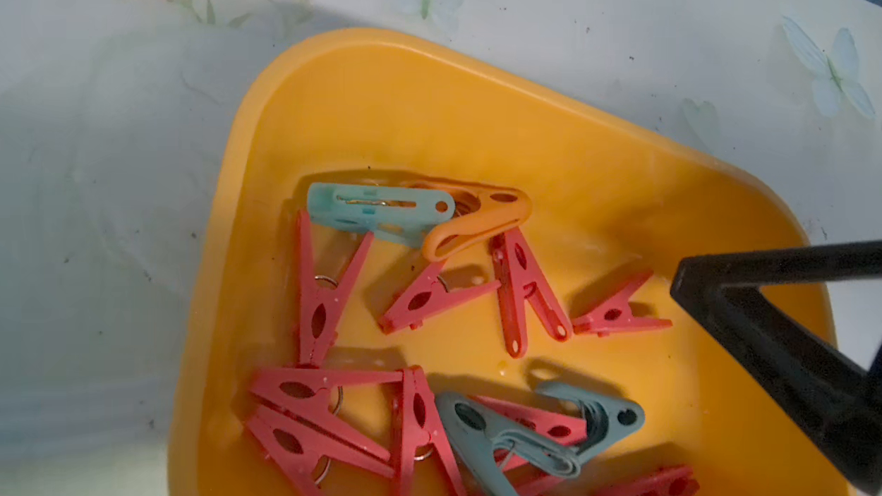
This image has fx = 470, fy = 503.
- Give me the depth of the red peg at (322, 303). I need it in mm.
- Approx. 177 mm.
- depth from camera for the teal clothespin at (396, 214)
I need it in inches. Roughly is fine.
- Approx. 7 in.
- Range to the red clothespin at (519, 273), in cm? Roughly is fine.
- Approx. 21 cm.
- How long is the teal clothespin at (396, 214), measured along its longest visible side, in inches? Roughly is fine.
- Approx. 2 in.
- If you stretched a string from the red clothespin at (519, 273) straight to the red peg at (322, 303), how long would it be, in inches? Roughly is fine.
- Approx. 3 in.
